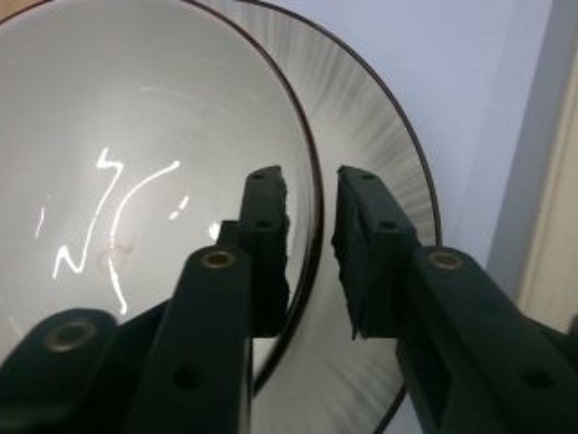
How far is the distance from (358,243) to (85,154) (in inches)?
5.16

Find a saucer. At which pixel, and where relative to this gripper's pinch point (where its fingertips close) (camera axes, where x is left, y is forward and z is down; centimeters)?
(371,154), offset (-2.5, 2.8, -1.7)

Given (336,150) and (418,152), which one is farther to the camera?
(336,150)

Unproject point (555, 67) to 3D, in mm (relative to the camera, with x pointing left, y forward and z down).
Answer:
(-101, 148, -56)

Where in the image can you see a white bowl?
(82, 208)

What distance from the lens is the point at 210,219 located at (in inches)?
6.32

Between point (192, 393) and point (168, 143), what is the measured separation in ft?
0.425

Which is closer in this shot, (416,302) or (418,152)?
(416,302)

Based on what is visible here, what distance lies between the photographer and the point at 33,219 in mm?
164

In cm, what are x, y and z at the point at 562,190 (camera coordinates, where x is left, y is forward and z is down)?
(-9.7, 13.8, -0.9)

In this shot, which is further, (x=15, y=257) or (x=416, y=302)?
(x=15, y=257)

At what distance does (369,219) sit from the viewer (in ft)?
0.271

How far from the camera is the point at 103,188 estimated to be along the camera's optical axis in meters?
0.173

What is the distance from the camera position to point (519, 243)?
13.1 cm

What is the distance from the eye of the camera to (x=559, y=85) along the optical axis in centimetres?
14.7

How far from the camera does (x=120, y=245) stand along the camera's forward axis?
17.1 centimetres

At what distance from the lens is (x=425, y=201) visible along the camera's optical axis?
112 millimetres

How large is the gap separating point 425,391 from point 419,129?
112 mm

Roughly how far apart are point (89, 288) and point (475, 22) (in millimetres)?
196
